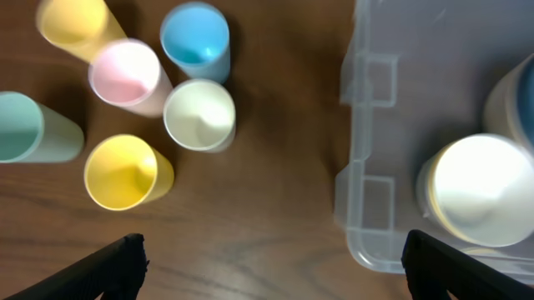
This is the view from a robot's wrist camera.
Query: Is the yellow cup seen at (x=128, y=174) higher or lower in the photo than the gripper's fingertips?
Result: In the photo, the yellow cup seen at (x=128, y=174) appears higher than the gripper's fingertips.
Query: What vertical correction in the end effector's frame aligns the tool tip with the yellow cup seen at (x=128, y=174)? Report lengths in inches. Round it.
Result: Move 4 in down.
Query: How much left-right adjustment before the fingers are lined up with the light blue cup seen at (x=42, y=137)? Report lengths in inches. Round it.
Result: Probably 10 in left.
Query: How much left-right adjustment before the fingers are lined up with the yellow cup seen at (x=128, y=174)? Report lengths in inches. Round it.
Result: Probably 7 in left.
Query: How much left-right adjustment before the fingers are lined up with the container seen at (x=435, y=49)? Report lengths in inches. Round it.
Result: Probably 10 in right.
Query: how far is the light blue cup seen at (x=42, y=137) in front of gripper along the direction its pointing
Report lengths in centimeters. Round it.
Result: Approx. 19 cm.
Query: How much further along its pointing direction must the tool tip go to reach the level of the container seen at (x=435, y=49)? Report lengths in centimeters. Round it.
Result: That'd be 35 cm.
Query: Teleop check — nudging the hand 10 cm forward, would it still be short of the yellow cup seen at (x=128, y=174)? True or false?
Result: True.
